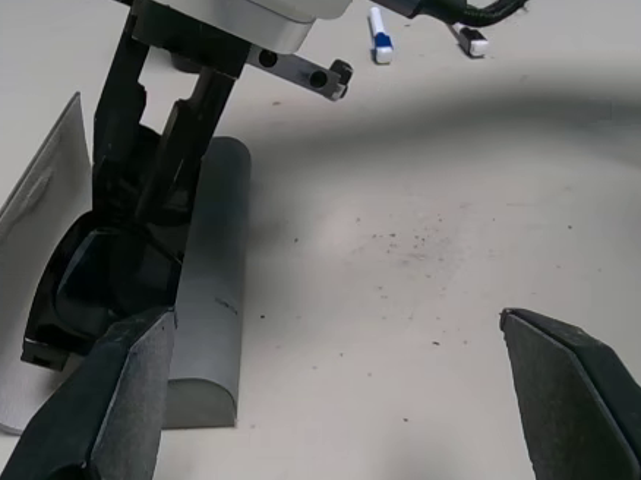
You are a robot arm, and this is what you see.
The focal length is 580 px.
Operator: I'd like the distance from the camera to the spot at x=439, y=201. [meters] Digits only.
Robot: 0.277
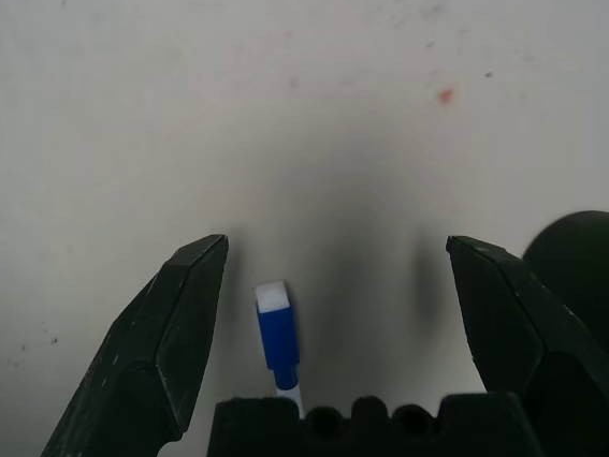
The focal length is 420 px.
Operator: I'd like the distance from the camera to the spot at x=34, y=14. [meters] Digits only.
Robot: 0.127
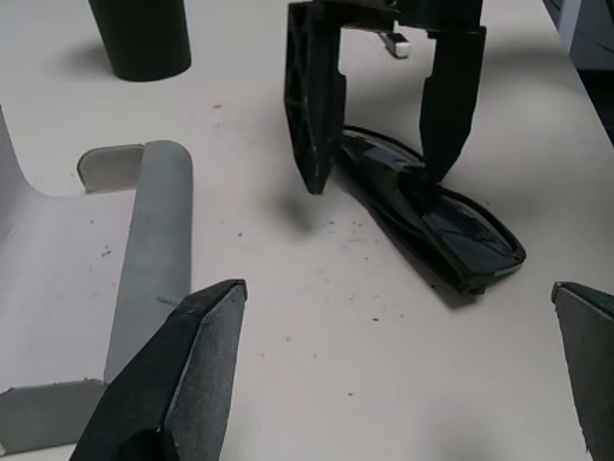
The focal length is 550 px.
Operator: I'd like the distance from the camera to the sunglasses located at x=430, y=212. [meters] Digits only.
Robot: 0.230
